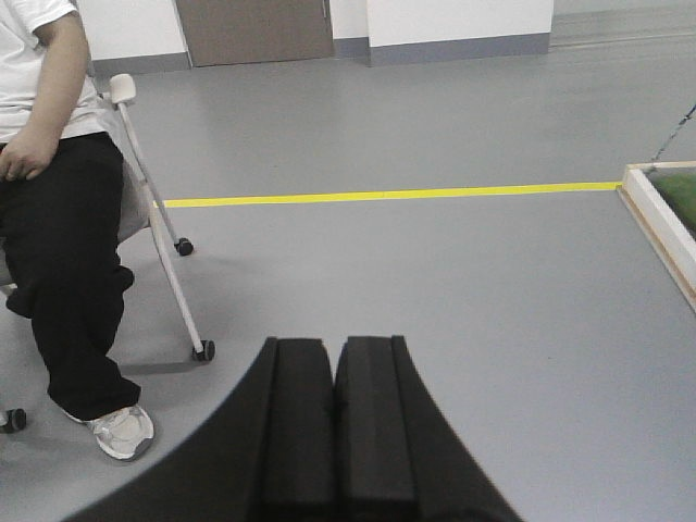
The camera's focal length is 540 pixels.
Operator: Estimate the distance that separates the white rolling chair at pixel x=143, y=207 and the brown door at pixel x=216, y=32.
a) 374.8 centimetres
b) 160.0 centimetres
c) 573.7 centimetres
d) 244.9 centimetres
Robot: d
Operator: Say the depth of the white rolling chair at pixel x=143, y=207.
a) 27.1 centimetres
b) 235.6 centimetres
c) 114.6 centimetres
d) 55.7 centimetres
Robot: c
